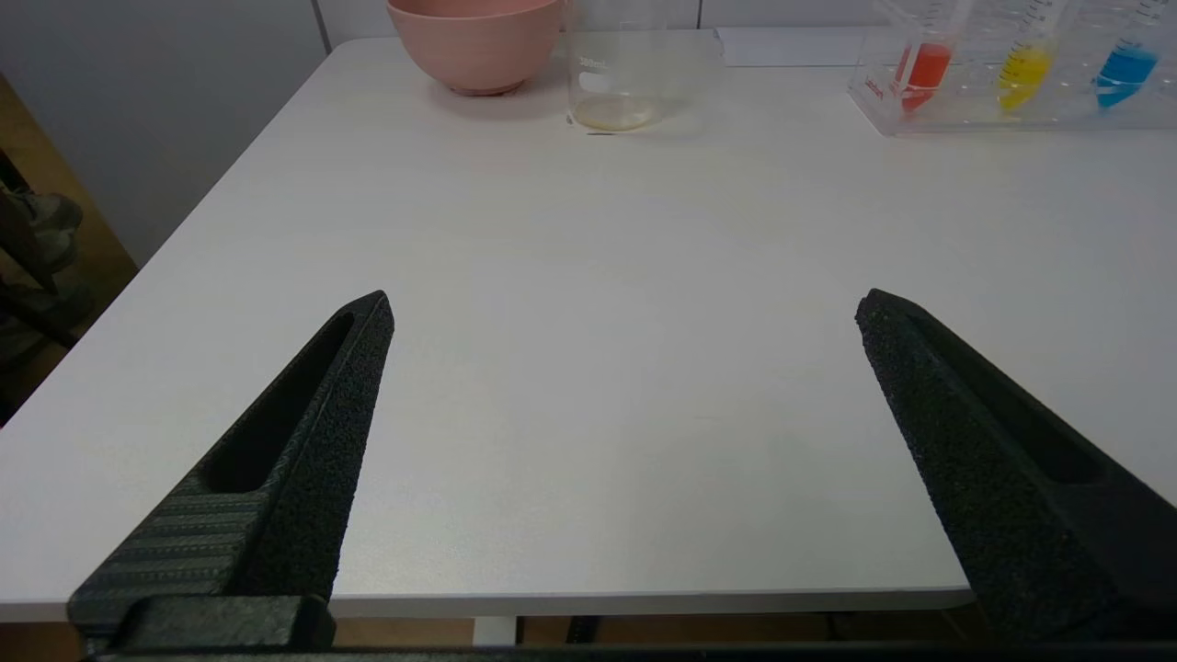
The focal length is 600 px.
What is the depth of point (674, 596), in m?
0.211
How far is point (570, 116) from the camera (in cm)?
47.4
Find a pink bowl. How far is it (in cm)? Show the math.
Pixel: (480, 42)
Endpoints: (405, 47), (553, 47)
Apparent size = 553 - 405 = 148 px
Real size ≈ 11.9 cm
Distance = focal length * real size / apparent size = 600 * 11.9 / 148 = 48.2 cm
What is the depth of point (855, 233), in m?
0.355
